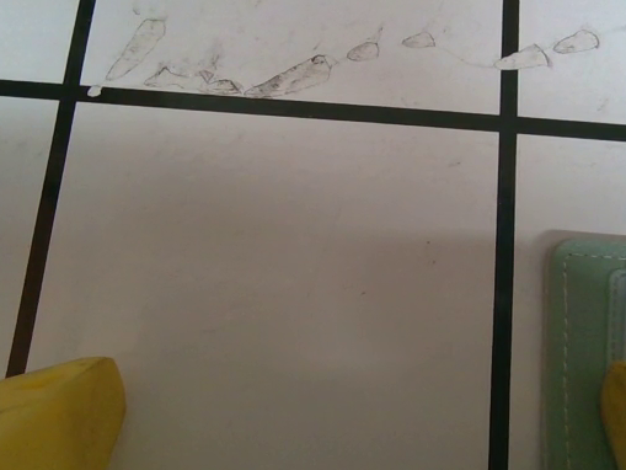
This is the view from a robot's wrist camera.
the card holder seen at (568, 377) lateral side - right
